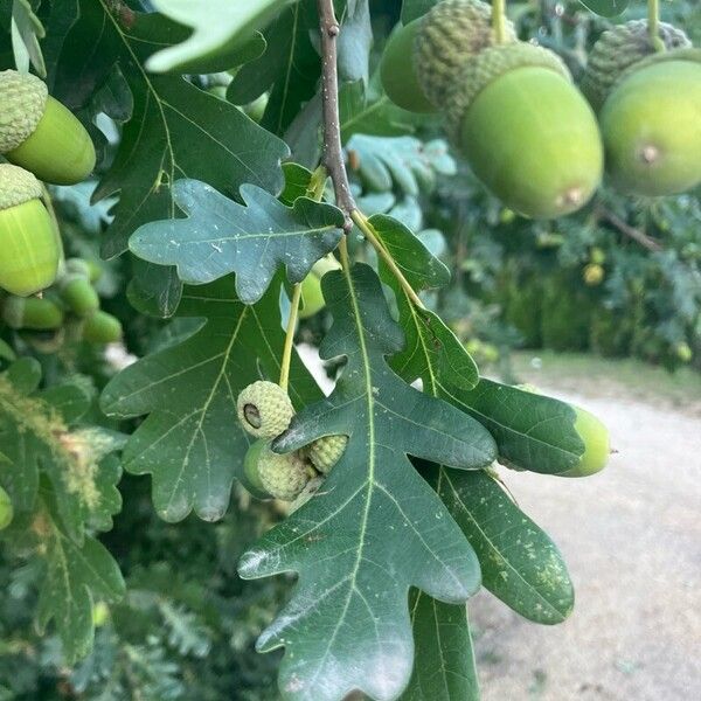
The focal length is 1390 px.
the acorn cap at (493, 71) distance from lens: 0.204 m
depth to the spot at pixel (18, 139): 0.231 m
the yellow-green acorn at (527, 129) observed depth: 0.194 m
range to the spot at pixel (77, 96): 0.261 m
